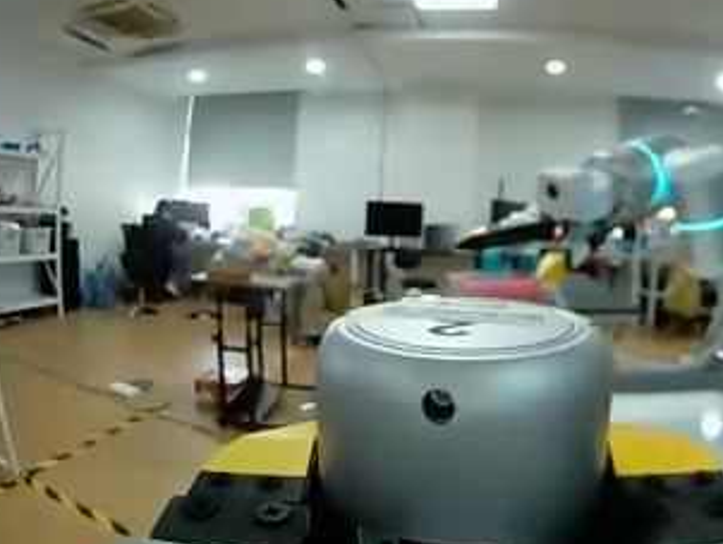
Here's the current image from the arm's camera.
3D dist the probe at <460, 482> to the spot at <475, 29> (m): 4.26
the spot at <183, 3> depth (m): 3.40
depth at the probe at <460, 482> (m): 0.07
